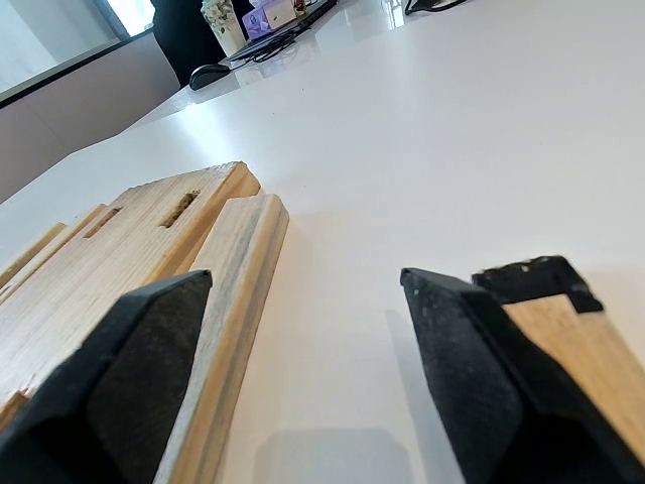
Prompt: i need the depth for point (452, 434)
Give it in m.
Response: 0.073m

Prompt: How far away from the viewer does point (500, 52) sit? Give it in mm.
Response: 230mm

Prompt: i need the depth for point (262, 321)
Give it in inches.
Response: 5.4in

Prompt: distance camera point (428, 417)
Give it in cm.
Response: 8.6cm

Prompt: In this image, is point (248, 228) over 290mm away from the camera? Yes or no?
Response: no

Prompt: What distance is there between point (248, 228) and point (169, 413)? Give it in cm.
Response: 10.0cm

